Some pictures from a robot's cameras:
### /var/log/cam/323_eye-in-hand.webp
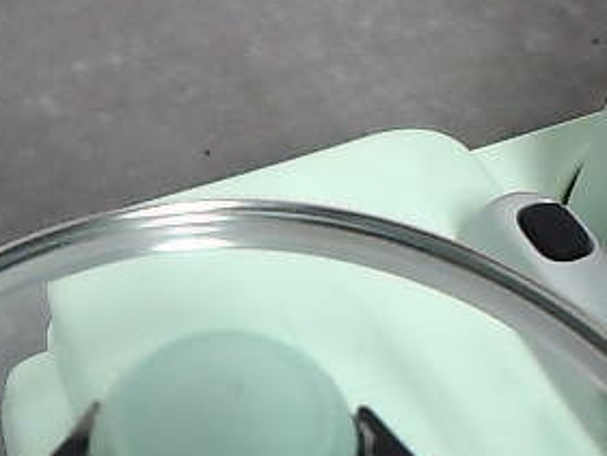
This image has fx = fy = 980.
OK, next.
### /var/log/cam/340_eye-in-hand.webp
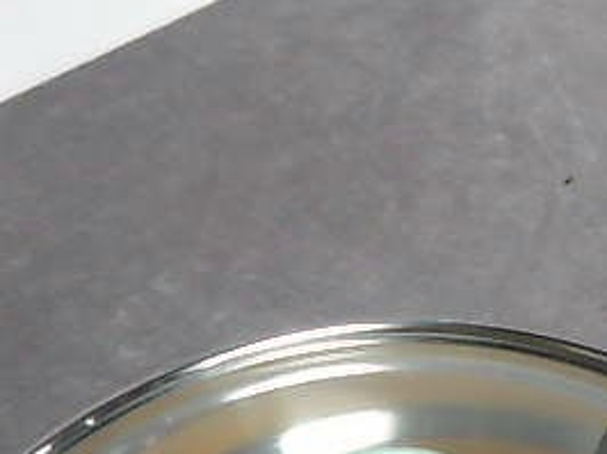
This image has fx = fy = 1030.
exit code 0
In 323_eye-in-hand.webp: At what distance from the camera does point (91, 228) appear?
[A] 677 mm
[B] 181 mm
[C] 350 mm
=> B
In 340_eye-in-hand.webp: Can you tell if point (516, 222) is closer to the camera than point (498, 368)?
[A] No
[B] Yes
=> A
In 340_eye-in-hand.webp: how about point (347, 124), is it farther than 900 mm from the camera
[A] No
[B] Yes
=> A
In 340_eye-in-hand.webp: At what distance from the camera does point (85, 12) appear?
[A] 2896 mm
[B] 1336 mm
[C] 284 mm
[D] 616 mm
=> D
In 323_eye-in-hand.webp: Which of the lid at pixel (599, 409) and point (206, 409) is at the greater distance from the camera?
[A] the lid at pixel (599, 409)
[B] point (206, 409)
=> A
